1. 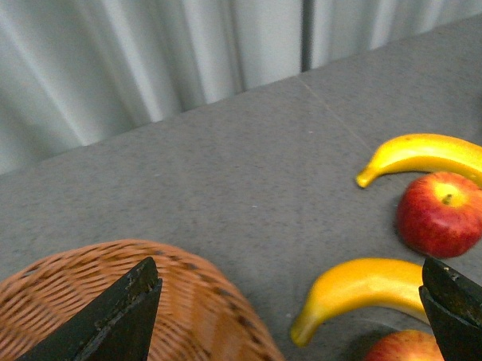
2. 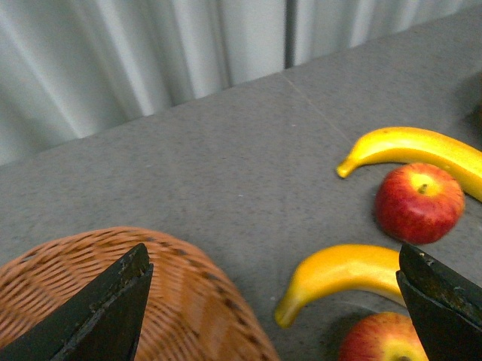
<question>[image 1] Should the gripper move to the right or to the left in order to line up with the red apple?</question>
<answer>right</answer>
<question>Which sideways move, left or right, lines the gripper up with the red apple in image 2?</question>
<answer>right</answer>
